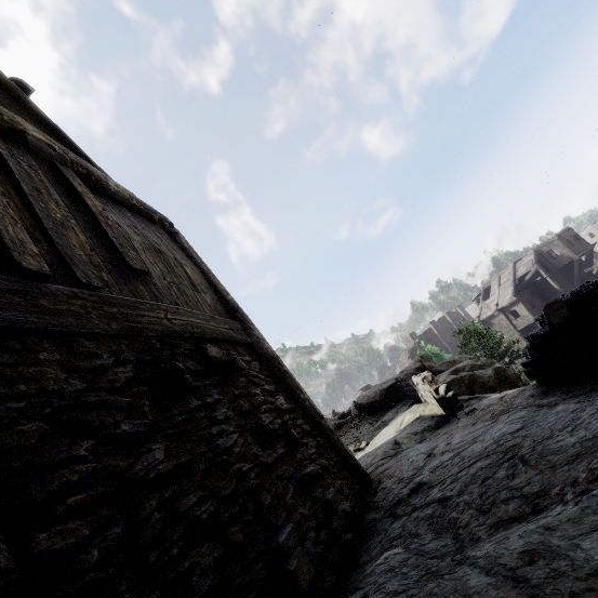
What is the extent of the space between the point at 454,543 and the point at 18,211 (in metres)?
4.02

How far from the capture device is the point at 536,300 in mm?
36515

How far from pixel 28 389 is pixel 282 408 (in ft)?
9.69

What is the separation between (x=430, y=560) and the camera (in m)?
1.98

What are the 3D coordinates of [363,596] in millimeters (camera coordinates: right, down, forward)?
(383, 1768, 1960)

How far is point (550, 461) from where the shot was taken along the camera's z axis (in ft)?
7.86

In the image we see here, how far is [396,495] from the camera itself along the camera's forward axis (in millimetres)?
3634

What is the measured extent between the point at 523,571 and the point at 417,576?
0.62 metres

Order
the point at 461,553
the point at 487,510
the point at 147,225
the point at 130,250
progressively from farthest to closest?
1. the point at 147,225
2. the point at 130,250
3. the point at 487,510
4. the point at 461,553

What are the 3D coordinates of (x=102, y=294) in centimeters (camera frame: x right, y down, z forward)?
(-157, -3, 277)

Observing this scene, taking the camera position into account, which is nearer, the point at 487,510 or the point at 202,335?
the point at 487,510

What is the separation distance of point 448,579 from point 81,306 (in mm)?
2788

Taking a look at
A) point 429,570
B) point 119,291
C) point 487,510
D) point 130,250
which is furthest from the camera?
point 130,250

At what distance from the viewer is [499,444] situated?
3.16 metres

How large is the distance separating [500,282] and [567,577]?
145ft

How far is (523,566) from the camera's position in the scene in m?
1.52

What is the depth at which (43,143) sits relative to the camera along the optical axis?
3.79 m

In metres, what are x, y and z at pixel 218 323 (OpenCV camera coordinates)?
(-1.04, 0.33, 4.45)

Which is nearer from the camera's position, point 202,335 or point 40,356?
point 40,356

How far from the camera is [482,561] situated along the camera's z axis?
5.53ft

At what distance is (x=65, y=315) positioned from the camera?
225cm
